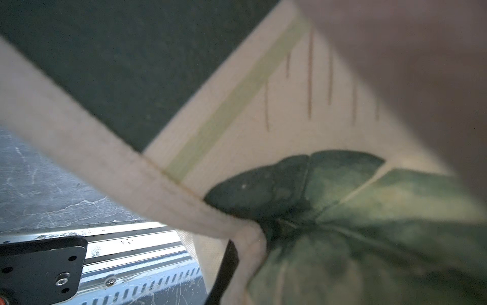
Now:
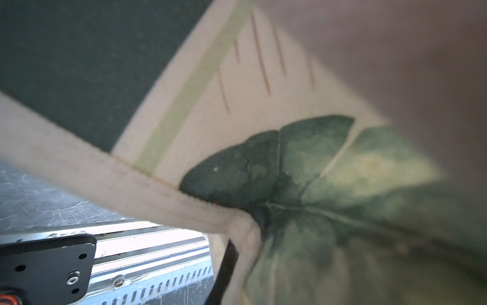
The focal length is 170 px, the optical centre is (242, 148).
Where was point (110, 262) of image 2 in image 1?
[102, 262]
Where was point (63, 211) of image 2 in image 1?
[52, 213]
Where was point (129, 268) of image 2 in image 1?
[121, 268]
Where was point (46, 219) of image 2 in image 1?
[34, 221]
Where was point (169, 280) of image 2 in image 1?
[161, 279]
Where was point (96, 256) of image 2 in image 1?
[87, 257]
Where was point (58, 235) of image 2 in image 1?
[47, 237]
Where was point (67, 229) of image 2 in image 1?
[57, 231]
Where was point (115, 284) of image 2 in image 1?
[106, 283]
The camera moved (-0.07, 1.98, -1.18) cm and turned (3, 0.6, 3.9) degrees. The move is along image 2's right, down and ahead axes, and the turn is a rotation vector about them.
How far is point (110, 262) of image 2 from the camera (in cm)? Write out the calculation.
Match in image 1: (102, 262)
Lens distortion: small, but non-square pixels can throw off triangulation
Depth by eye ≈ 20.1 cm
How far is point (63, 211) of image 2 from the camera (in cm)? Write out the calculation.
Match in image 1: (52, 213)
Lens distortion: small
With the camera's turn undone = (52, 213) rotated by (-3, -0.6, -3.9) degrees = (49, 238)
Shift in y = 238 − 211 = 27 px
Pixels from centre = 238 − 148 = 90 px
Depth = (focal length × move down − pixels from centre × move ahead) / shift = (170 × 1.98 − 90 × (-1.18)) / 27 = (336.6 − (-106.2)) / 27 = 442.8 / 27 = 16.4 cm
